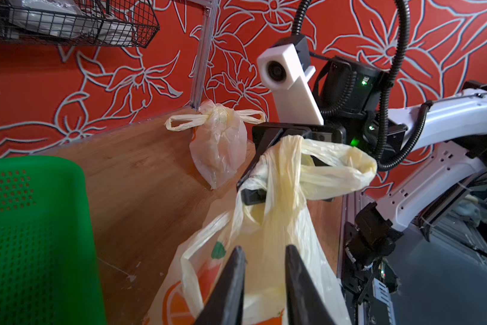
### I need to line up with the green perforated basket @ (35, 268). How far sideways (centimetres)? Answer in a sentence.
Compared with the fingertips, the green perforated basket sits off to the side by 30.8 cm left.

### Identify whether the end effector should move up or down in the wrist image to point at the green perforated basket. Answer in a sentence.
To face the green perforated basket head-on, the arm should shift in its camera frame down.

